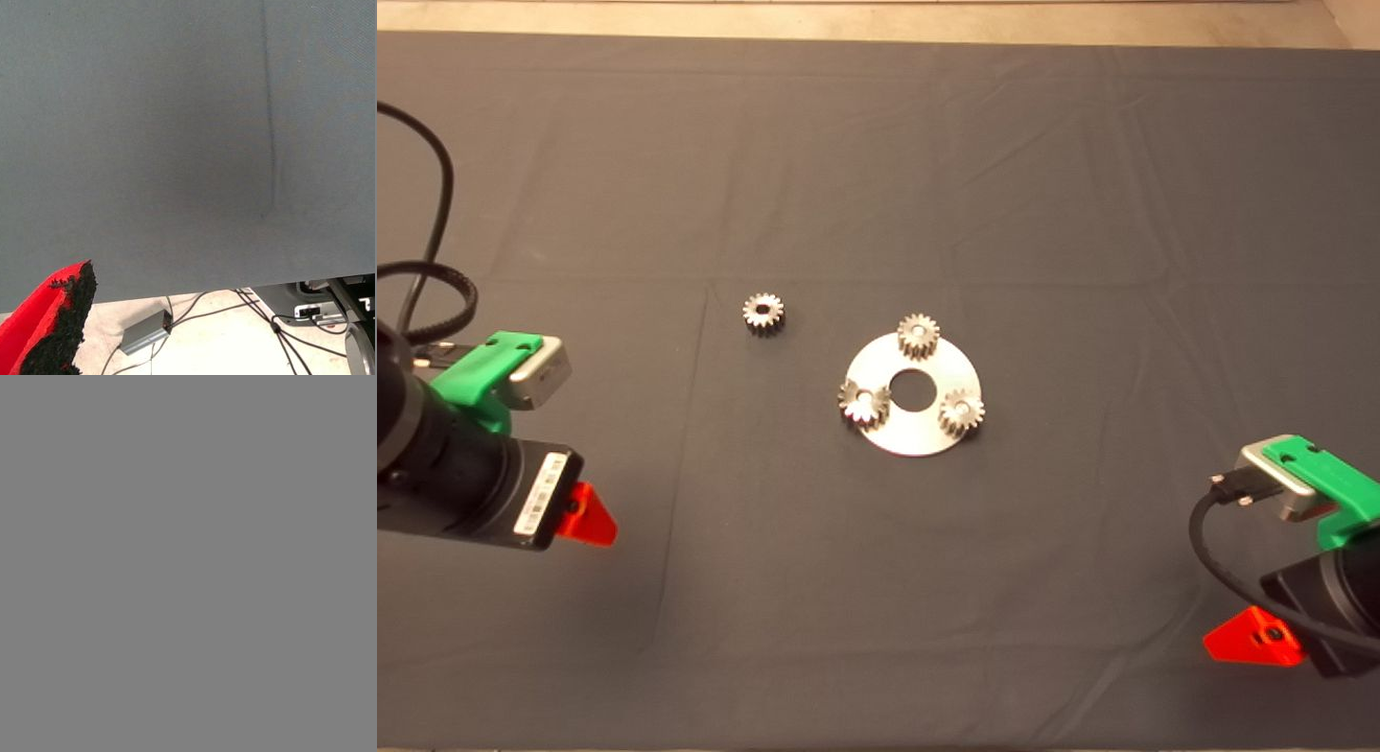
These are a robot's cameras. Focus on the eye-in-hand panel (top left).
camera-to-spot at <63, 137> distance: 253 mm
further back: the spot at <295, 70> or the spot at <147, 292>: the spot at <147, 292>
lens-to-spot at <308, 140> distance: 248 mm
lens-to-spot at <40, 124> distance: 250 mm
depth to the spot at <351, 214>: 272 mm
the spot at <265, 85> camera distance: 233 mm
